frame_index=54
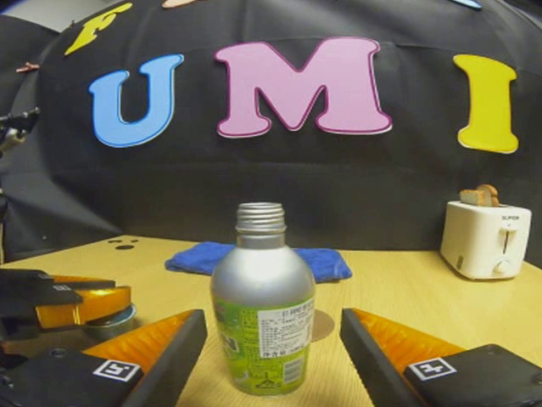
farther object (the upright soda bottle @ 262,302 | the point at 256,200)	the point at 256,200
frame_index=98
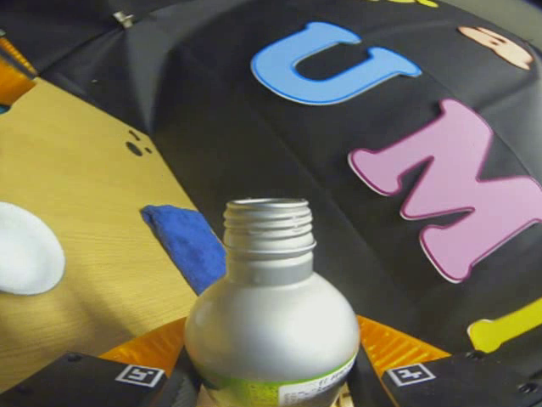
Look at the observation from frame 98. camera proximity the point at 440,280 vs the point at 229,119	the point at 440,280
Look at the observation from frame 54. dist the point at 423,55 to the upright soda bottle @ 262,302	71.2 cm
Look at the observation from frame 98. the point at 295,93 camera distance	63.0 cm
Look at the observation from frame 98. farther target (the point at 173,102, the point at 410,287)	the point at 173,102
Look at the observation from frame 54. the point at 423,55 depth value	51.5 cm
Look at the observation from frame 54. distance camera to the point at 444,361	6.9 cm
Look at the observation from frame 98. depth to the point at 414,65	55.0 cm
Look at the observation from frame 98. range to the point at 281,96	63.9 cm
